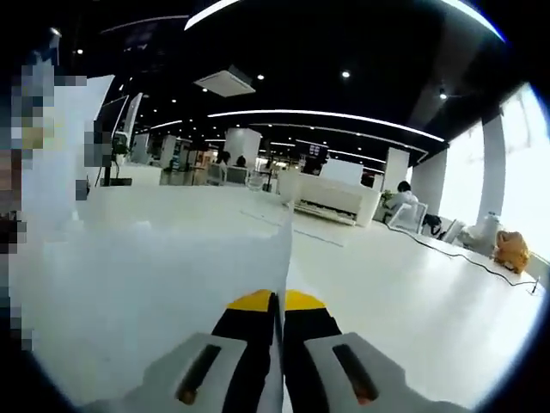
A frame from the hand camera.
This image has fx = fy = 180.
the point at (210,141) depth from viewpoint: 5312 millimetres
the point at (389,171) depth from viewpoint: 4581 millimetres
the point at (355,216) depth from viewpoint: 673 millimetres
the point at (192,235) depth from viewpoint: 282 millimetres
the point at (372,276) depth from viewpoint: 247 millimetres
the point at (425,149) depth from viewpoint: 3706 millimetres
